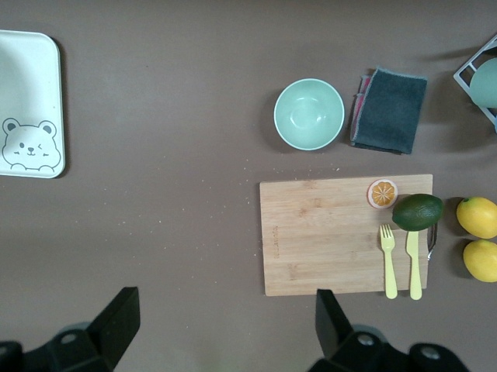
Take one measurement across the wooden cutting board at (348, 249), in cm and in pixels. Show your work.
Real size ≈ 23.4 cm
Edge pixels: (345, 178), (351, 291)
Apparent size = √((351 - 345)² + (291 - 178)²) = 113 px
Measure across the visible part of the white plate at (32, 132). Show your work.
Real size ≈ 26.9 cm
Edge pixels: (32, 32), (32, 177)
Apparent size = 177 - 32 = 145 px
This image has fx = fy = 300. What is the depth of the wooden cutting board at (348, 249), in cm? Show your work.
Depth = focal length · real size / apparent size = 300 · 23.4 / 113 = 62.1 cm
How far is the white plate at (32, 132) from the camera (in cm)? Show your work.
Depth = focal length · real size / apparent size = 300 · 26.9 / 145 = 55.7 cm
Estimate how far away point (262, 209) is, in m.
0.58
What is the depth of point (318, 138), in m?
0.54
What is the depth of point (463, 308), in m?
0.62
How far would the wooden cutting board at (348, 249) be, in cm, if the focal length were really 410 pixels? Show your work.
Depth = focal length · real size / apparent size = 410 · 23.4 / 113 = 84.9 cm
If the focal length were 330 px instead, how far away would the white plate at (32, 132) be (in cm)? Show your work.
Depth = focal length · real size / apparent size = 330 · 26.9 / 145 = 61.2 cm
